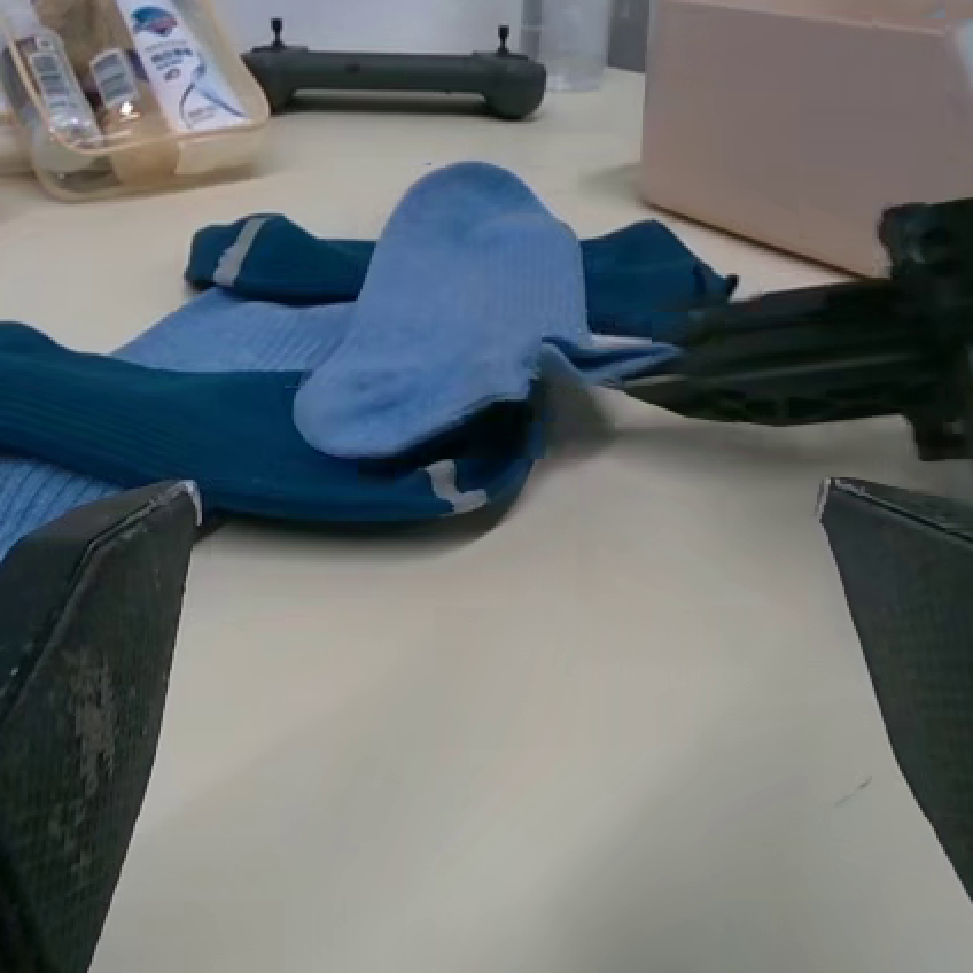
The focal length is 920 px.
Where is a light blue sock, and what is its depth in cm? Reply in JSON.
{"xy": [469, 306], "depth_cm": 30.1}
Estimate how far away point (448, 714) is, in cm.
16.8
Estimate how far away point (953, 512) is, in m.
0.08
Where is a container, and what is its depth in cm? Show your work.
Position in the image: (127, 88)
Edge pixels: (8, 101), (213, 9)
Span in pixels = √((213 − 8)² + (101 − 9)²) = 225 px
Actual span ≈ 12.2 cm
Depth = focal length × actual span / span in pixels = 920 × 12.2 / 225 = 49.9 cm
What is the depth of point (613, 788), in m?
0.15
